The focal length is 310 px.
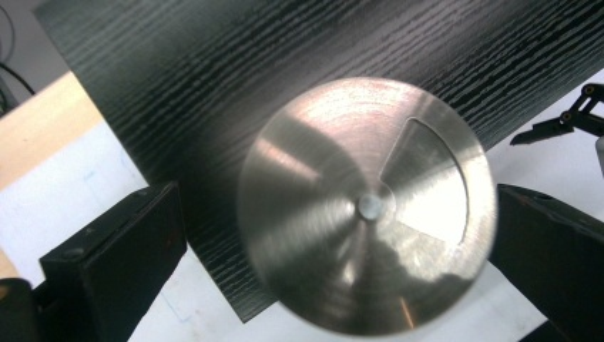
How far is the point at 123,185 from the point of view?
0.39 metres

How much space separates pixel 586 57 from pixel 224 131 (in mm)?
192

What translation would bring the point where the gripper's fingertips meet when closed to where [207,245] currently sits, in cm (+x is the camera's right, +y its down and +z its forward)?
(-5.6, 3.0, 3.7)

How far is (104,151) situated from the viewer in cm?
38.9

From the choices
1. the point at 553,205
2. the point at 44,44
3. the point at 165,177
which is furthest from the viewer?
the point at 44,44

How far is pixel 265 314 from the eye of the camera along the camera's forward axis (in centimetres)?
38.1

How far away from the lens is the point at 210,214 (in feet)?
0.49

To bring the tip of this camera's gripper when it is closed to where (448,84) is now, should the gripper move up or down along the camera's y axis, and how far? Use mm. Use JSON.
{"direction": "up", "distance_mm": 51}

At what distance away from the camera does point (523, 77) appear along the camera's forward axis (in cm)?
16.0

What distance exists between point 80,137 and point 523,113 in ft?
1.51

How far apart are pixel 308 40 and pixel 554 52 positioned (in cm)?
12.9

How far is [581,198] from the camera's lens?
38.8 cm

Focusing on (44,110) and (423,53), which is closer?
(423,53)

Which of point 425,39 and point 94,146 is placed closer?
point 425,39

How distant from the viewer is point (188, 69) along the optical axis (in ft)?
0.51

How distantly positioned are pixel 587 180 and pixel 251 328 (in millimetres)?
463

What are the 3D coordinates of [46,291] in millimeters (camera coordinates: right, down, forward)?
(-47, 22, 56)

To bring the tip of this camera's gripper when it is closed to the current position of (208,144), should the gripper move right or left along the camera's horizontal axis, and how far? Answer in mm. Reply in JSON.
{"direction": "left", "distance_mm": 56}

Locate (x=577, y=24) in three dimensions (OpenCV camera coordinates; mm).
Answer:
(145, -76, 160)

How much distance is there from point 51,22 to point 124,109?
0.06 meters

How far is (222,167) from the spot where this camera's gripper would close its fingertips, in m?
0.06

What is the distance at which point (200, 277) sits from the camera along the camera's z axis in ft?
1.25

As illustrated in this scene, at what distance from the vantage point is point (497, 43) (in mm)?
161

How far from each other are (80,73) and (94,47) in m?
0.01

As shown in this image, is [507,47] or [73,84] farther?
[73,84]

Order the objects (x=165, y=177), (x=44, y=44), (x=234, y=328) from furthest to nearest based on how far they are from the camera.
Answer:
(x=44, y=44) → (x=234, y=328) → (x=165, y=177)

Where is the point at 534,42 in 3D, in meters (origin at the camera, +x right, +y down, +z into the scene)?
(0.123, -0.068, 0.161)
